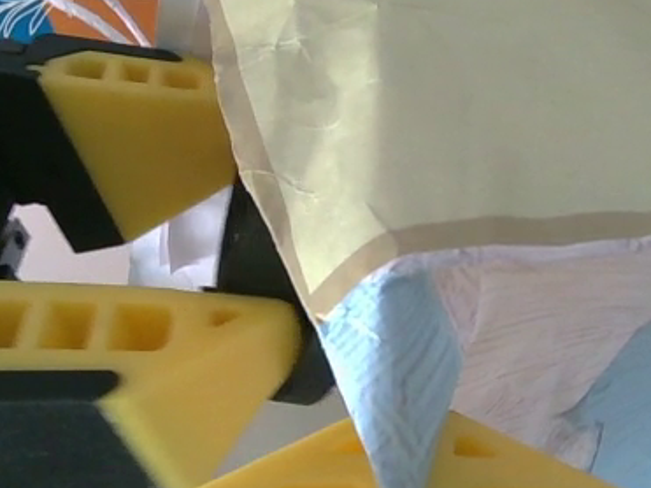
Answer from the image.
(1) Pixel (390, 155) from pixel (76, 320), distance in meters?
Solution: 0.071 m.
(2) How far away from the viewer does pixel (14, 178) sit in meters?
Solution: 0.197 m.
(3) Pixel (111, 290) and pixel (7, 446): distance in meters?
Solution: 0.029 m.
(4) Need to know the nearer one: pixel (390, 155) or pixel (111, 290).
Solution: Pixel (390, 155).
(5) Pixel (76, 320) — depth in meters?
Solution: 0.125 m.
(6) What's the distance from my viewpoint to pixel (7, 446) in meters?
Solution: 0.114 m.
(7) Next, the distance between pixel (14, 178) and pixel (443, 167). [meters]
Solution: 0.153 m.
